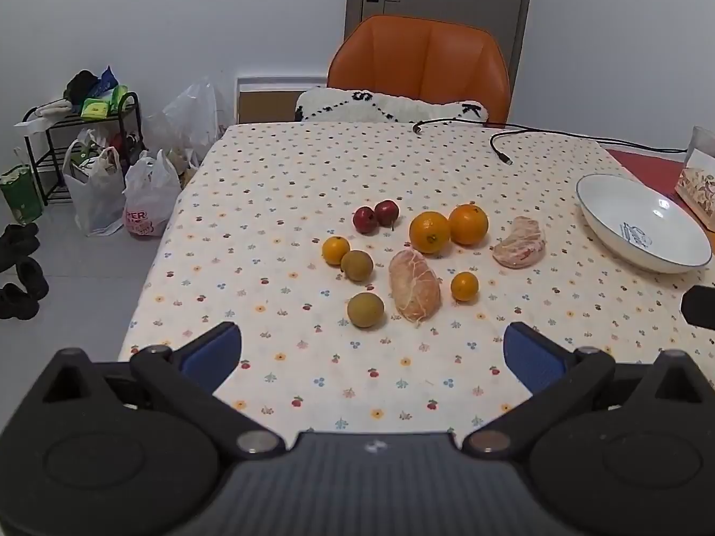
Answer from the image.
Should a centred tool travel away from or towards the right side of the frame to grab the white plate near [644, 227]? Answer: towards
With columns numbered from the right edge, is the column shift that would bring the white plate near [644, 227] to the centre negative or positive? Answer: positive
